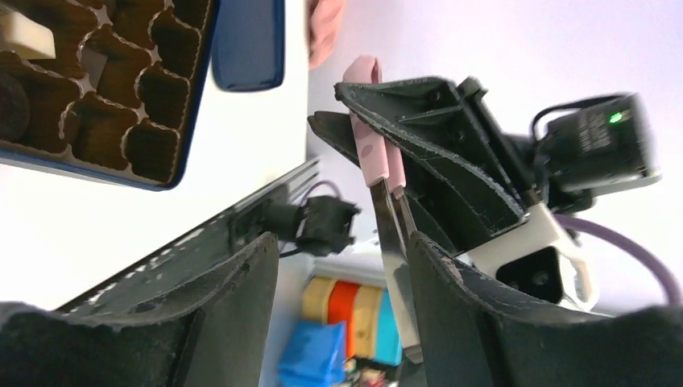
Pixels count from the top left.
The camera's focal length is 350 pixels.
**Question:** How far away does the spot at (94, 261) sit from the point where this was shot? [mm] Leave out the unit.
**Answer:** 274

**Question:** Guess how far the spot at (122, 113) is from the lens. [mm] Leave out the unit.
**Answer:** 232

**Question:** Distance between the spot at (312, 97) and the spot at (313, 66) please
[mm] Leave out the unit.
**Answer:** 91

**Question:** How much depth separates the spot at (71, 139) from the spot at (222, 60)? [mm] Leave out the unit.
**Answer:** 174

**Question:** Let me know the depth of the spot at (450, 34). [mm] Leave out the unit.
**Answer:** 700

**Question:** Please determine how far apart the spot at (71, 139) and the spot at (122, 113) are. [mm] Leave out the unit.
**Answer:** 35

